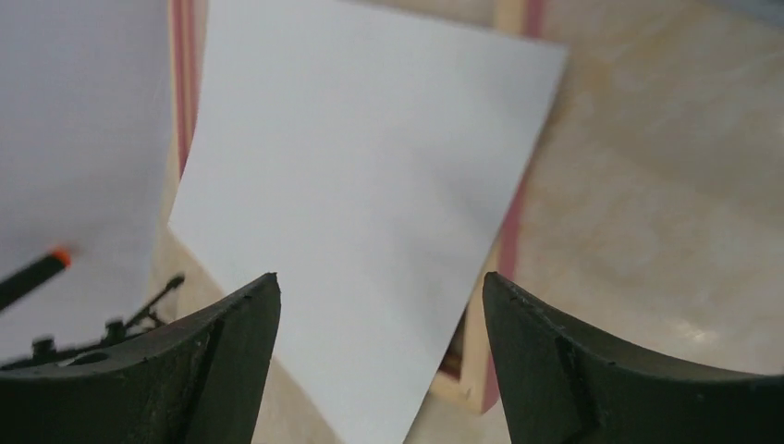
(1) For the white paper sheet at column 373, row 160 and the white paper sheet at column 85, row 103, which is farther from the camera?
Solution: the white paper sheet at column 85, row 103
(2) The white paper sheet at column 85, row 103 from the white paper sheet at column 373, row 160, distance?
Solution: 43 cm
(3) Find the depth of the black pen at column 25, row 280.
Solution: 54 cm
